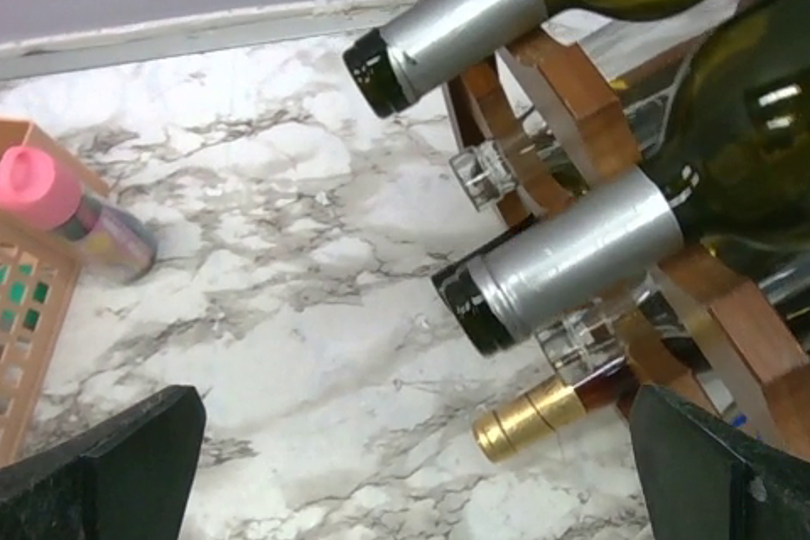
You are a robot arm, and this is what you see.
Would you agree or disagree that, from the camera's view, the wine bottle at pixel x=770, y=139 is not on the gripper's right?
disagree
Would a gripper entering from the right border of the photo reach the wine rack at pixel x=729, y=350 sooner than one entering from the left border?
yes
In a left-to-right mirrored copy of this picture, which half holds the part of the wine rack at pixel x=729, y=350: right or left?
left
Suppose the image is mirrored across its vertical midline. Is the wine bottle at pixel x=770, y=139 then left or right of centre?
left
